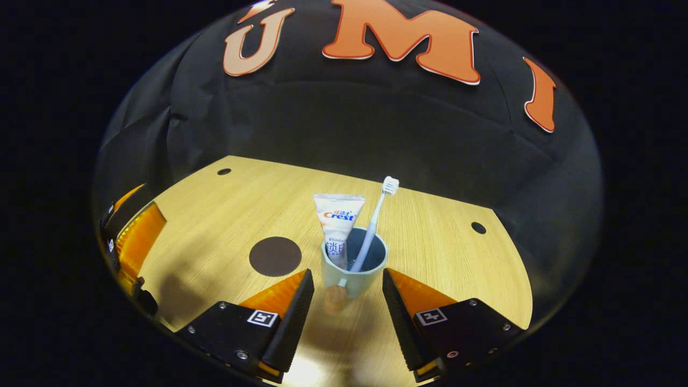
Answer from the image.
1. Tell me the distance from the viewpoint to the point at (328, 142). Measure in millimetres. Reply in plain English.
The point at (328, 142) appears at a camera distance of 466 millimetres.
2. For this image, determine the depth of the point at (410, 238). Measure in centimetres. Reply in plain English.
From the viewpoint of this photo, the point at (410, 238) is 33 centimetres away.
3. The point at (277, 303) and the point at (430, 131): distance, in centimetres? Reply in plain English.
The vector from the point at (277, 303) to the point at (430, 131) has a length of 46 centimetres.
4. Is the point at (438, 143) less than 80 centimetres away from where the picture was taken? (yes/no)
Yes
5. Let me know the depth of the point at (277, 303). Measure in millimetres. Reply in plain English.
The estimated depth of the point at (277, 303) from the camera is 86 millimetres.
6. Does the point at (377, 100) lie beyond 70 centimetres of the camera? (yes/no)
No
